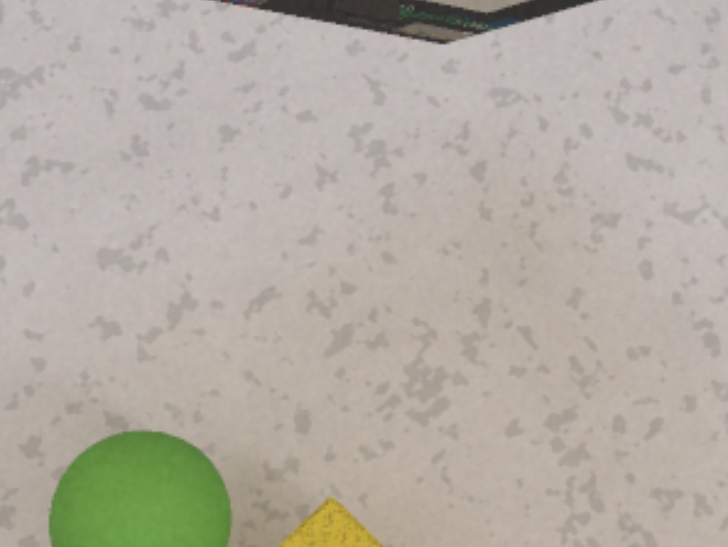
The ball located at (140, 521) appears at a camera distance of 23.4 inches.
The distance of the ball located at (140, 521) from the surface at (204, 143) is about 7.4 inches.
From the viewpoint of this photo, the surface at (253, 501) is 26.1 inches away.
The surface at (721, 435) and the surface at (116, 472) are 9.5 inches apart.
The surface at (116, 472) appears at a camera distance of 23.7 inches.
The vector from the surface at (253, 501) to the surface at (216, 391) has a length of 1.9 inches.
